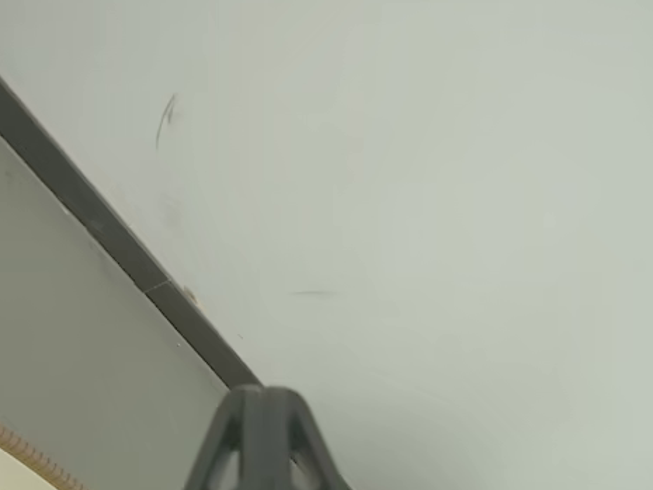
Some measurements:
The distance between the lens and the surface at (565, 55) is 27.0 in.
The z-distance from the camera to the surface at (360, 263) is 32.6 in.
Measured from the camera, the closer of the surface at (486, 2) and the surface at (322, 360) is the surface at (486, 2).
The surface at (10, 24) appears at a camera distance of 28.7 in.
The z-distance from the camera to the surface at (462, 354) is 34.6 in.
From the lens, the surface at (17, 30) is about 28.7 in away.
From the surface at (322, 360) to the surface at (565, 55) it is 18.1 in.
